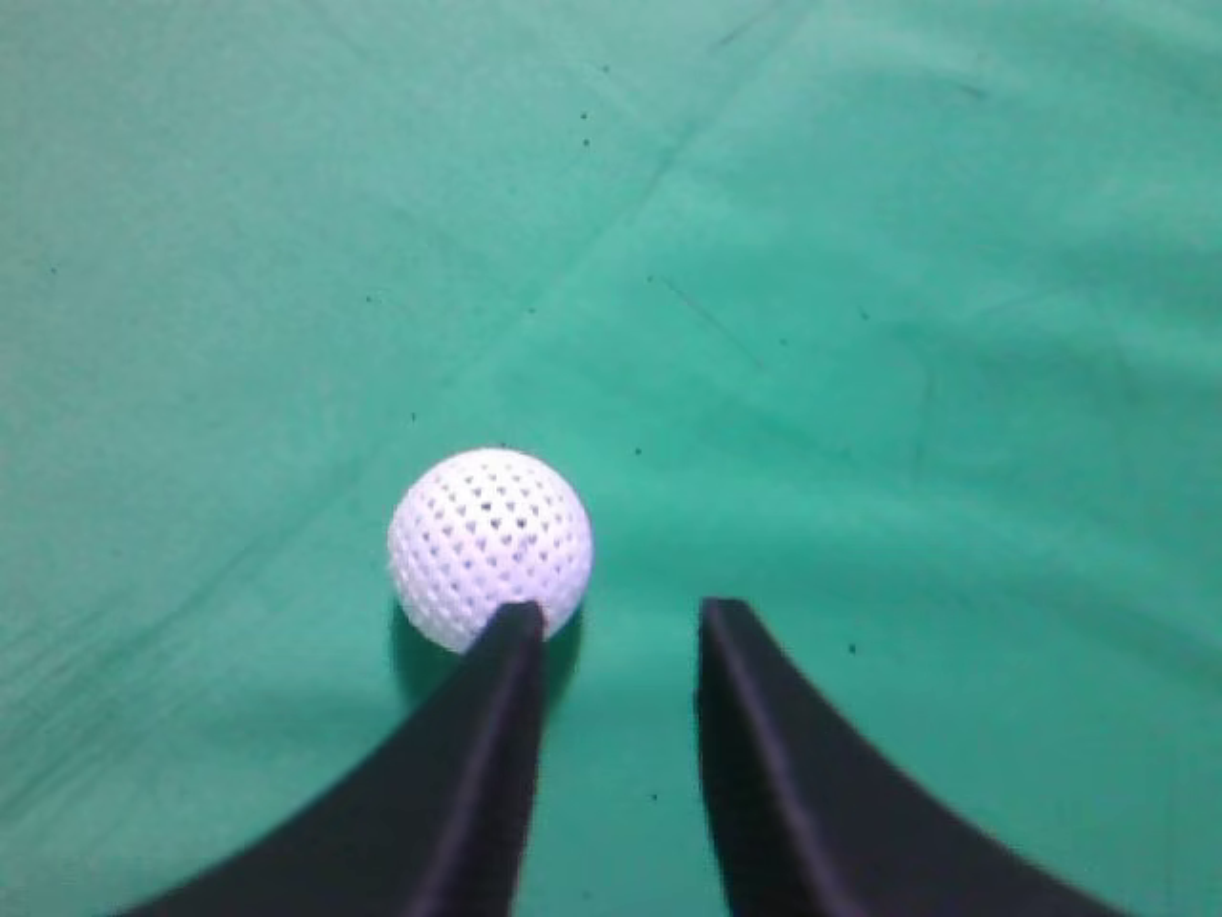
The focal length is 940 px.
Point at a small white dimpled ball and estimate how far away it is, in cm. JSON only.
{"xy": [489, 530], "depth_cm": 16.7}
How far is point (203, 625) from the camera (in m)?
0.20
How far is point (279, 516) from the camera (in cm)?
20.2
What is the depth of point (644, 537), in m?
0.20
